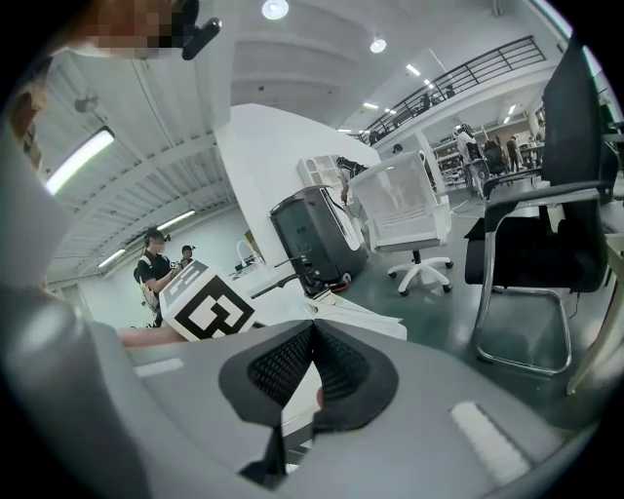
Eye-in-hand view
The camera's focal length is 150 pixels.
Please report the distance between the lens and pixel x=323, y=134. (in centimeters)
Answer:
approx. 291.0 centimeters
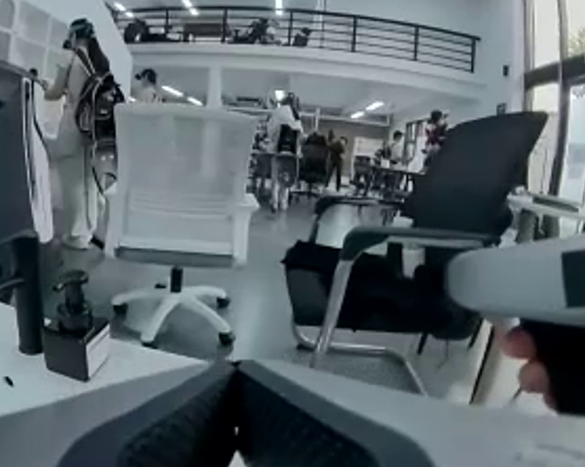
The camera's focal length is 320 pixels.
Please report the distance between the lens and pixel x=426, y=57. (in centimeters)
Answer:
approx. 517.5 centimeters
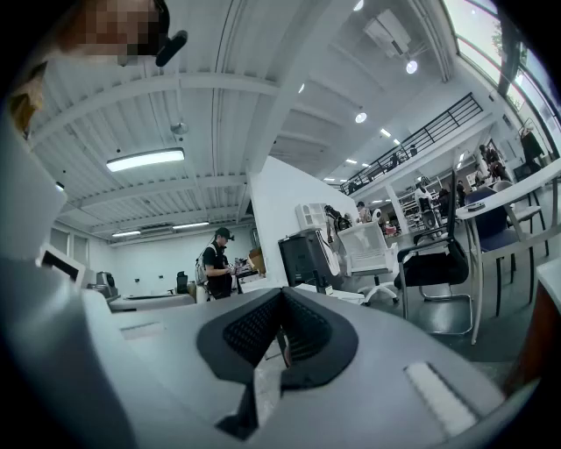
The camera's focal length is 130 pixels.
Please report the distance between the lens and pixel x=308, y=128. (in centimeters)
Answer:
approx. 502.2 centimeters
